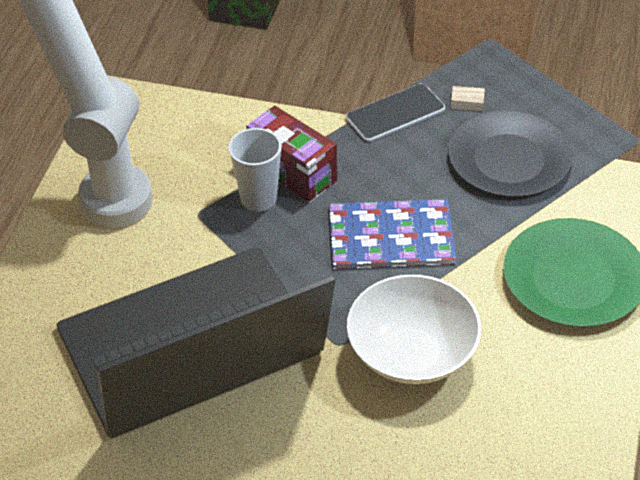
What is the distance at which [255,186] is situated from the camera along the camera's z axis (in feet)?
6.617

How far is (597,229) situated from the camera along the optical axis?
200.8 cm

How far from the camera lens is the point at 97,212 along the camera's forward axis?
79.83 inches

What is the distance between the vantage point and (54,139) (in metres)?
3.412

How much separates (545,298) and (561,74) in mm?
1711

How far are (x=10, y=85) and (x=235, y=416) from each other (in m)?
1.968

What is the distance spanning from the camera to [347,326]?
1.843 metres

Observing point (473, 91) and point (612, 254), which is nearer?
point (612, 254)

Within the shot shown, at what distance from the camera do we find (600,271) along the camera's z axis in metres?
1.972

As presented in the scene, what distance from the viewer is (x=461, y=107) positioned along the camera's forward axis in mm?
2205

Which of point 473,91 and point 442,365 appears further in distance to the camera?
point 473,91

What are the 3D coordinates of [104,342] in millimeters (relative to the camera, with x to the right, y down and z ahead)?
(-296, 141, 1888)

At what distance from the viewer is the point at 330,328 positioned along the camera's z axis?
75.33 inches

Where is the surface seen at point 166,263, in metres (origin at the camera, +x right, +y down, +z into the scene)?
(-0.224, 0.034, 2.001)

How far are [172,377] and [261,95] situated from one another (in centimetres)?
186.2

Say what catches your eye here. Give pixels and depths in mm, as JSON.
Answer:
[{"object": "laptop", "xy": [198, 351], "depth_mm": 1700}]

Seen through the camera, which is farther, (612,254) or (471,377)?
(612,254)

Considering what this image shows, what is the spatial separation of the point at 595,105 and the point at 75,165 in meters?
1.719
